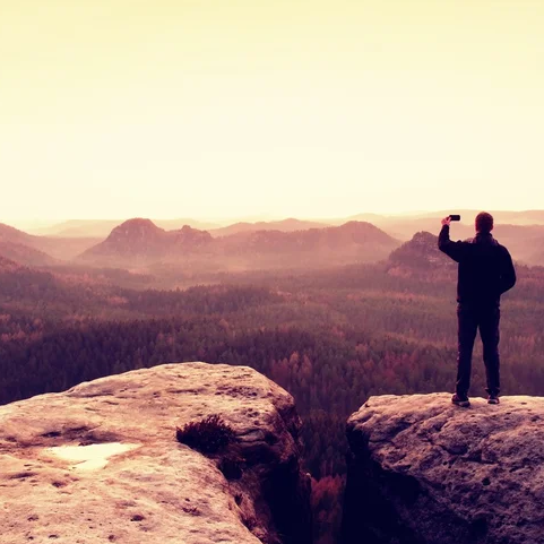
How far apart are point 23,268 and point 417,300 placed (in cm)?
4413

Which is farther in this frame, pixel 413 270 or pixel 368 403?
pixel 413 270

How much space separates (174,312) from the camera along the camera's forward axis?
42.2 m

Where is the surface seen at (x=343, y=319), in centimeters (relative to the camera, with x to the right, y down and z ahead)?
(514, 345, 3774)

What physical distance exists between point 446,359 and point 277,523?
18.5m

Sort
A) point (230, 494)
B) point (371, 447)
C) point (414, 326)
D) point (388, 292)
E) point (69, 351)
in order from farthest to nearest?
point (388, 292) → point (414, 326) → point (69, 351) → point (371, 447) → point (230, 494)

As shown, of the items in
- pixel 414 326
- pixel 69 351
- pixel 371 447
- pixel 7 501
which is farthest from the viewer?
pixel 414 326

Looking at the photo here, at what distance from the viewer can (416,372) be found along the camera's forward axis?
74.0 ft

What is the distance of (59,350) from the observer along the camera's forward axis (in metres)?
26.4

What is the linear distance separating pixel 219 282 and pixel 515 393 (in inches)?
1886

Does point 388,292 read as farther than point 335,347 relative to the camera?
Yes

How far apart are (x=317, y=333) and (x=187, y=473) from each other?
23245 mm

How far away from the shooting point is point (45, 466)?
7.16 metres

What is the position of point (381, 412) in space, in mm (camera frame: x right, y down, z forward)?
(2182, 2792, 10345)

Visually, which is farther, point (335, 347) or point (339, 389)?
point (335, 347)

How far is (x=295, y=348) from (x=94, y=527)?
20797 mm

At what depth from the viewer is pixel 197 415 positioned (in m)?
9.50

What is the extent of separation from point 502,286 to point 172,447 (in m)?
5.99

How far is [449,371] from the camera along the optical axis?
2294 centimetres

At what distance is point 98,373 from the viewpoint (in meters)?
24.2

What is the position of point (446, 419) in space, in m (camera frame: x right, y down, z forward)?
(3.11, 2.62, 9.24)

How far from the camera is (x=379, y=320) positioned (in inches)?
1501

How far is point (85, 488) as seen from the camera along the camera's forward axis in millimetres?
6402
